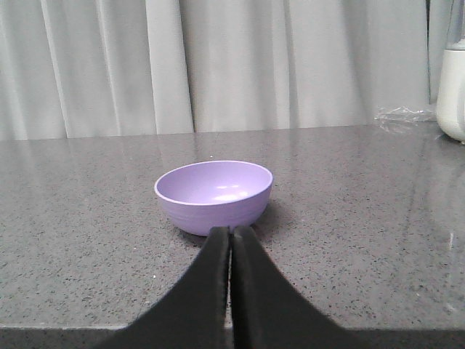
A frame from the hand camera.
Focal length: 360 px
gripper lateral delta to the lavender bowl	Left: 30 millimetres.
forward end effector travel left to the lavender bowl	305 millimetres.
